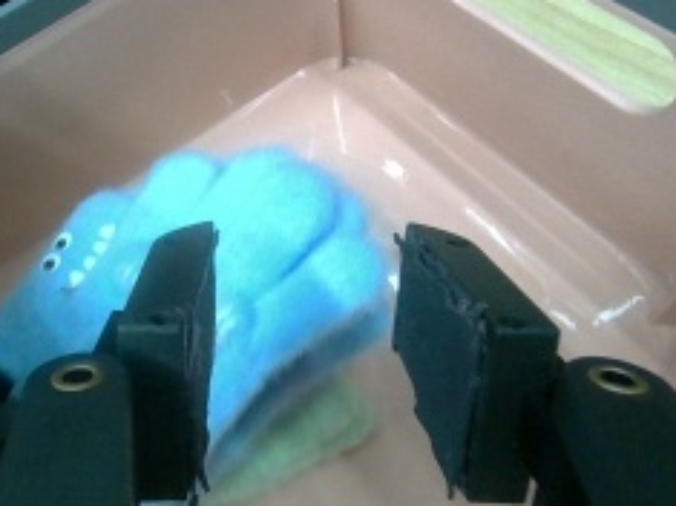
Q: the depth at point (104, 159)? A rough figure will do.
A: The camera is 228mm from point (104, 159).
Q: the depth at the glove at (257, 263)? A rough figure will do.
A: The camera is 144mm from the glove at (257, 263).
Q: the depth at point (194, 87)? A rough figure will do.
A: The camera is 235mm from point (194, 87).
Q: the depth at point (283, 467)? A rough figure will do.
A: The camera is 162mm from point (283, 467).
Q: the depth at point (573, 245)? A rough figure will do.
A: The camera is 220mm from point (573, 245).
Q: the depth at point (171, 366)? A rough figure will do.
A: The camera is 72mm from point (171, 366).
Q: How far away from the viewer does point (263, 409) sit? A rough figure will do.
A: Roughly 138mm from the viewpoint.
